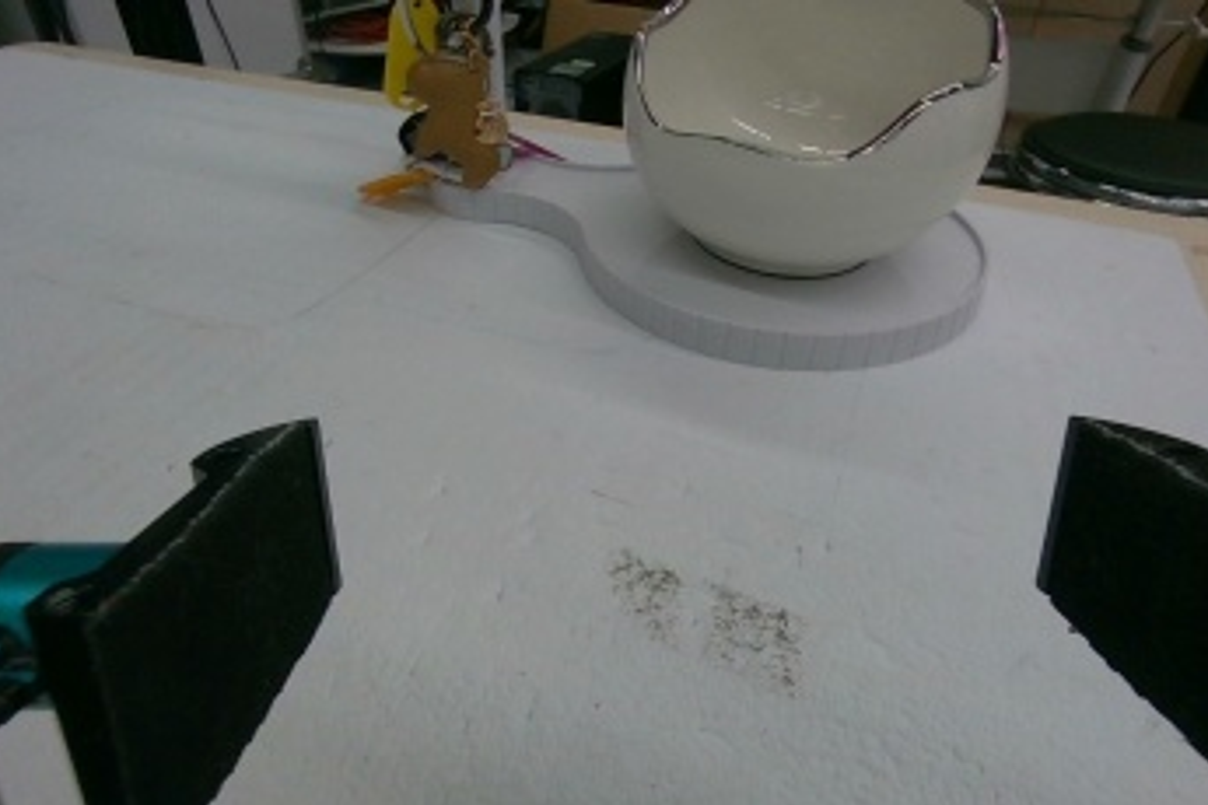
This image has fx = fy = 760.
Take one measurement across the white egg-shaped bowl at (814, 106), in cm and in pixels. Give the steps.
Physical size ≈ 12.3 cm
Edges: (628, 138), (996, 138)
Size in pixels = 996 - 628 = 368 px
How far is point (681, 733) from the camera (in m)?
0.164
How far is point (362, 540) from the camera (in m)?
0.204
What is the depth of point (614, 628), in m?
0.184
